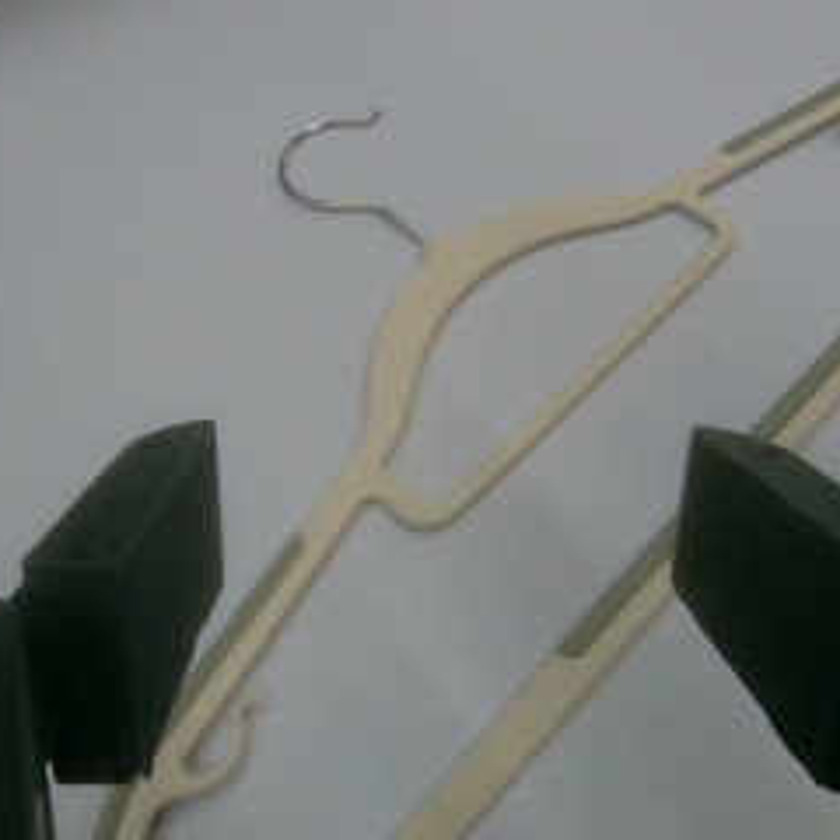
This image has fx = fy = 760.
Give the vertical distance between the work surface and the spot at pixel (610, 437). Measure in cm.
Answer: Roughly 0.0 centimetres
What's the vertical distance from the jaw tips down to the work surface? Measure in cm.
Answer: Roughly 10.3 centimetres
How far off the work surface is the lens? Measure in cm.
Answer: Roughly 20.6 centimetres
